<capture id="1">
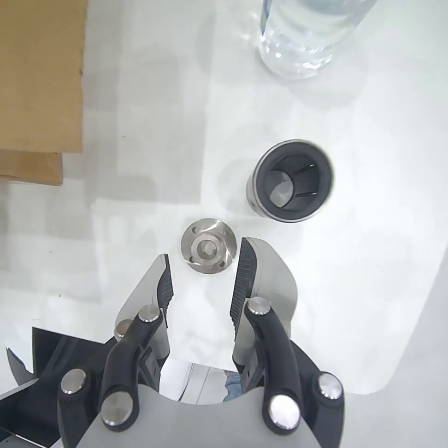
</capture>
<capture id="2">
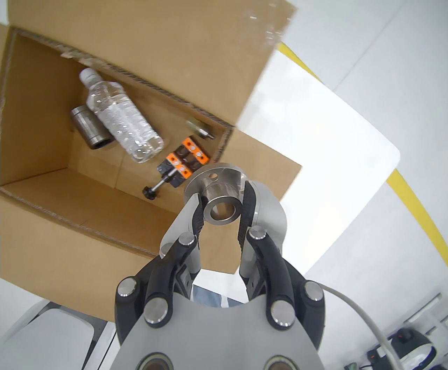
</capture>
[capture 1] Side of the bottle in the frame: right.
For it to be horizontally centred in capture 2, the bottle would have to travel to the right.
